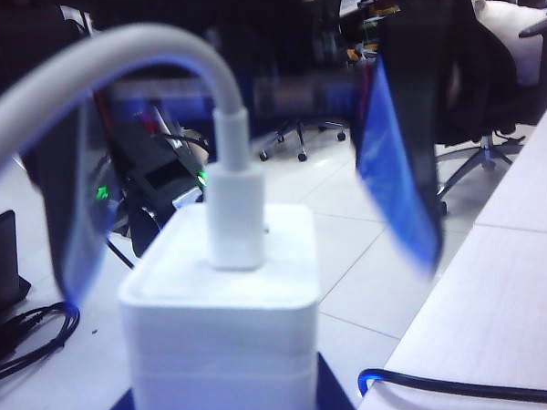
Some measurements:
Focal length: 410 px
How far is the spot at (512,303) from where the picture was taken (millimetres)? Number only. -> 320
Please verify whether the lens is less than 50 mm from the charger at (220,317). -> nope
Straight-line distance, the charger at (220,317) to the spot at (512,303) (millimetres)? Number only. -> 324
Figure out the depth difference between the spot at (334,143) and the closer spot at (469,103)
I need it in millimetres. Number only. -> 1481
Please compare the spot at (364,280) and the spot at (126,60) and say which is nearer to the camera. -> spot at (126,60)
Check which of the spot at (462,100) and the spot at (452,283) is farther from the camera. -> spot at (462,100)
